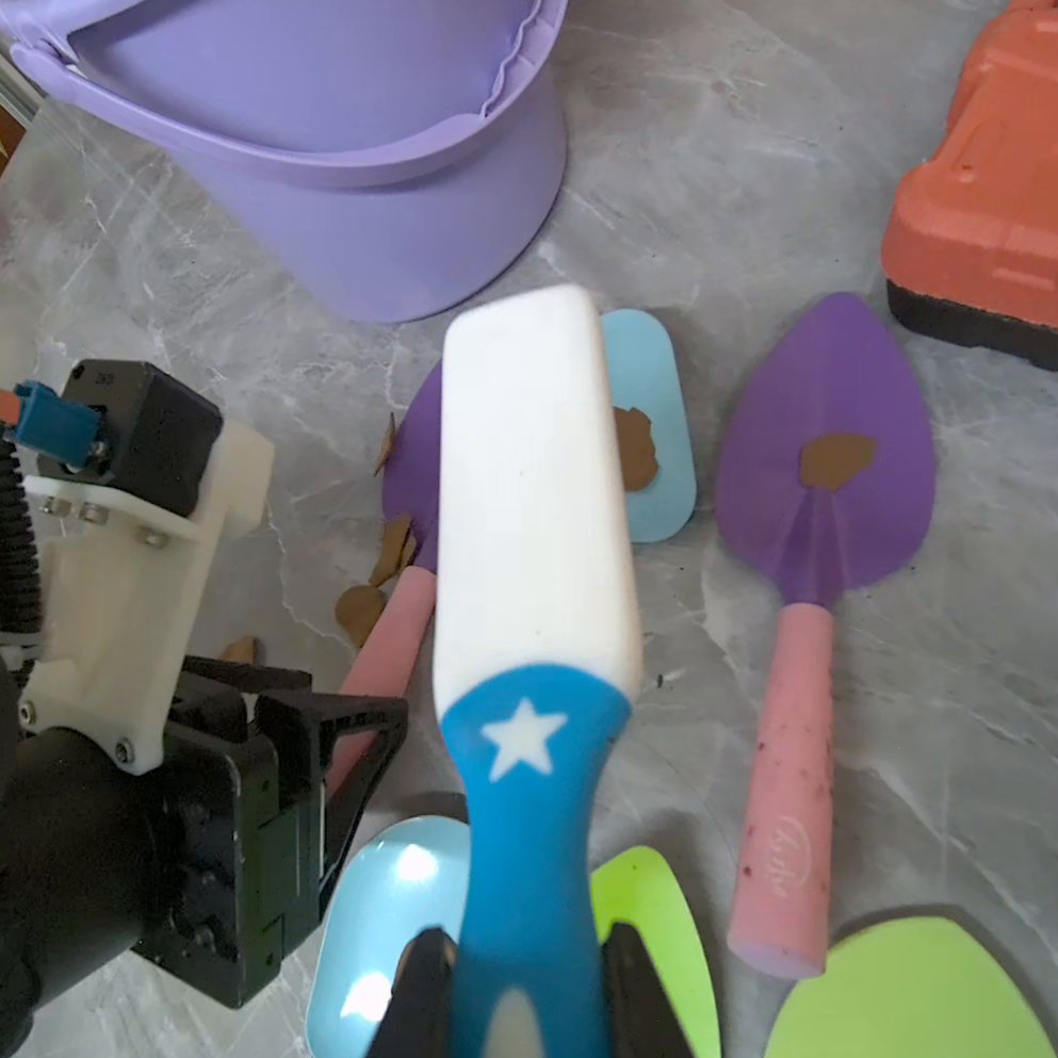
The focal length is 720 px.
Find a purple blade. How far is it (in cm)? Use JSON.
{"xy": [835, 383], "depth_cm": 26.1}
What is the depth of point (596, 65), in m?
0.391
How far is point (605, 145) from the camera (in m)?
0.367
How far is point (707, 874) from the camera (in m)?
0.230
